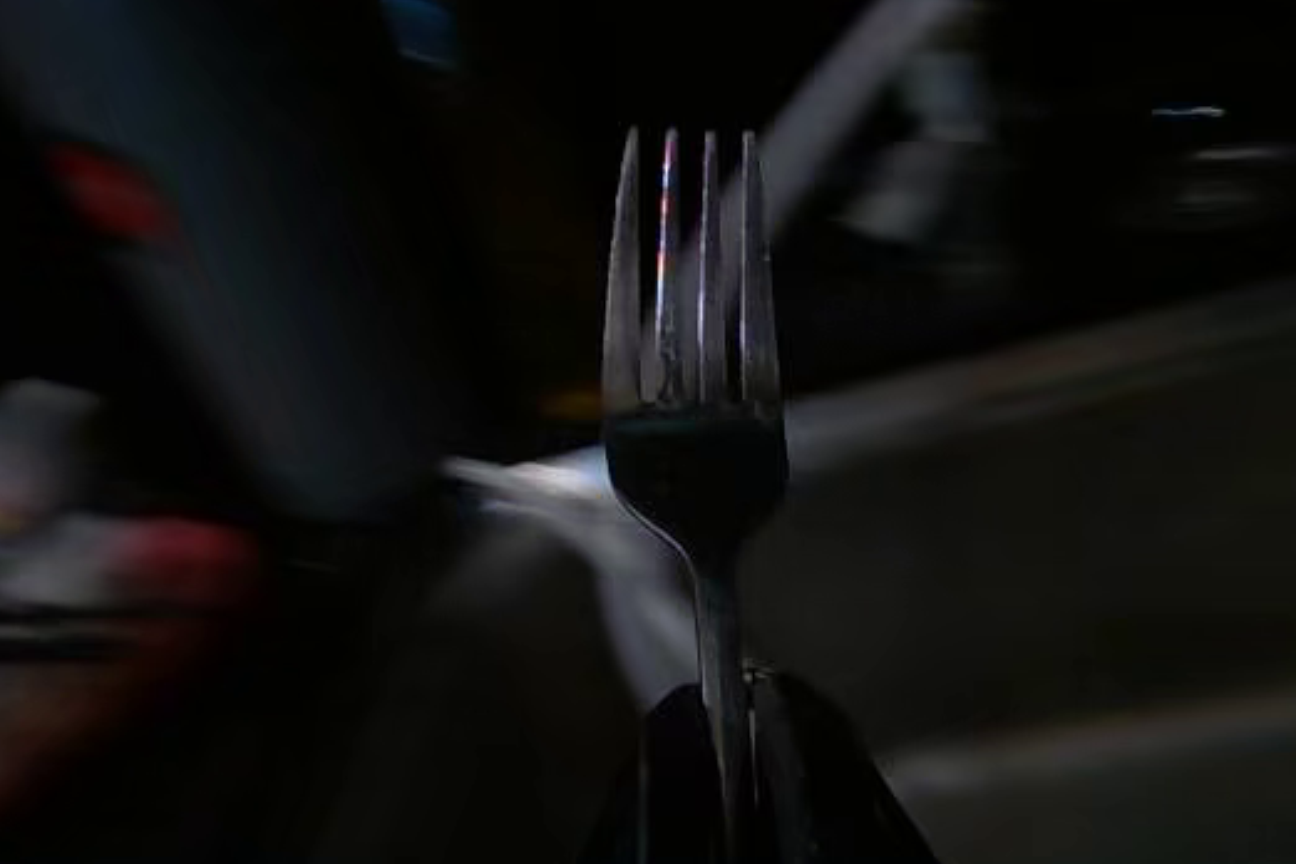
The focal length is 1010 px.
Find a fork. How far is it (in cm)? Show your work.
Pixel: (696, 453)
Edge pixels: (619, 494), (780, 494)
Size in the image = 780 − 619 = 161 px
Real size ≈ 2.0 cm
Depth = focal length × real size / size in the image = 1010 × 2.0 / 161 = 12.5 cm
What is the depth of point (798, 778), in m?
0.082
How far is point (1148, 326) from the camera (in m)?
0.402
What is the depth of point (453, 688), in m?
0.398
